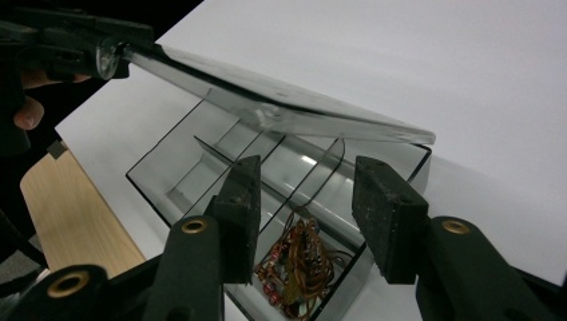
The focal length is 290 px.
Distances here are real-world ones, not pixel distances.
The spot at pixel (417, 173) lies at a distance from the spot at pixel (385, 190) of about 8.0 centimeters.
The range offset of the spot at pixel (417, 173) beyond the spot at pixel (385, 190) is 6.9 centimeters.
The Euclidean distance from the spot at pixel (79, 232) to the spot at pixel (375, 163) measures 33.6 centimeters.
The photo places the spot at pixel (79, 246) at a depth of 29.7 centimeters.
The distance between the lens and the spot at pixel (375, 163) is 9.7 centimeters.
